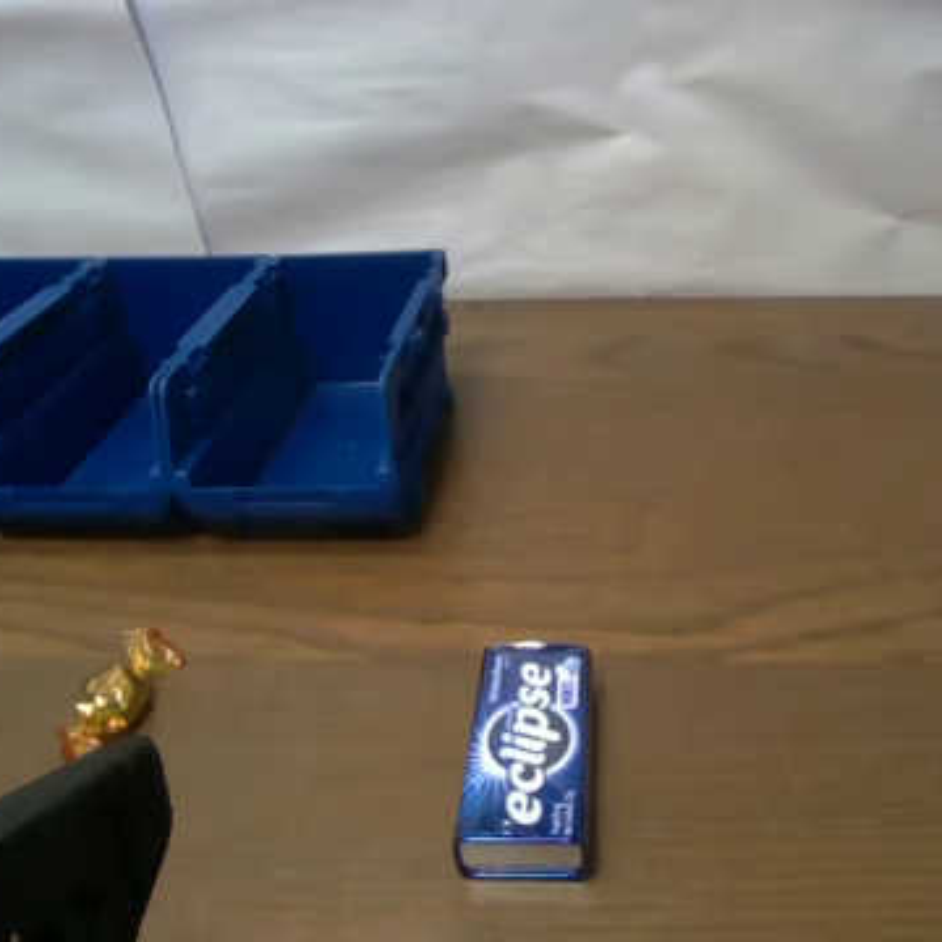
To end up at the dark blue mint tin seen at <522, 825>, should the blue three-compartment tray seen at <155, 391> be nudged left or right?

Right

Would the dark blue mint tin seen at <522, 825> be too wide to fit between fingers spread 1.5 centimeters apart?

Yes

Which direction on screen, down or up, brings the blue three-compartment tray seen at <155, 391> to the dark blue mint tin seen at <522, 825>?

Down

